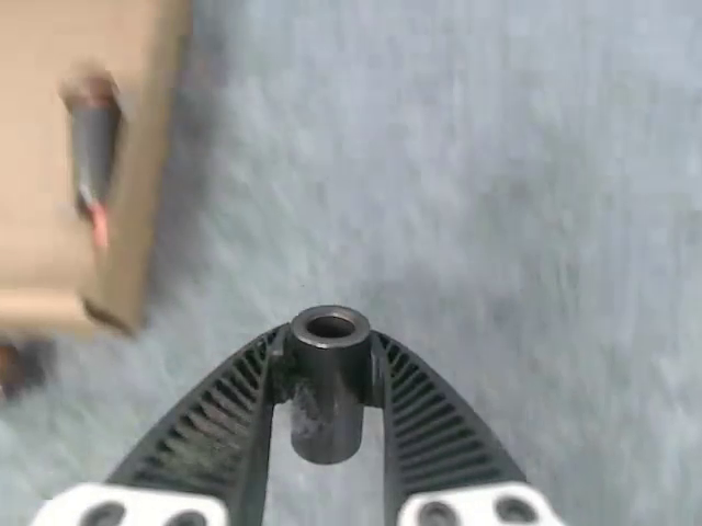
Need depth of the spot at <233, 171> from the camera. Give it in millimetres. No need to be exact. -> 240
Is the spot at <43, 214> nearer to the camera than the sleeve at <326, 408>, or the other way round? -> sleeve at <326, 408>
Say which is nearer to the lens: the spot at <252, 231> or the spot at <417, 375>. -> spot at <417, 375>
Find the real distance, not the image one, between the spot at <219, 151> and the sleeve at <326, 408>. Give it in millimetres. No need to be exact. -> 164
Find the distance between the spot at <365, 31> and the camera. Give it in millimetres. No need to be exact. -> 270
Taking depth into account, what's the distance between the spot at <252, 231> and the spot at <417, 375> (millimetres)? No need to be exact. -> 142
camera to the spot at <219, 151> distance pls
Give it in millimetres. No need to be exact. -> 244
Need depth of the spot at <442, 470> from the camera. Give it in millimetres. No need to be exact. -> 81
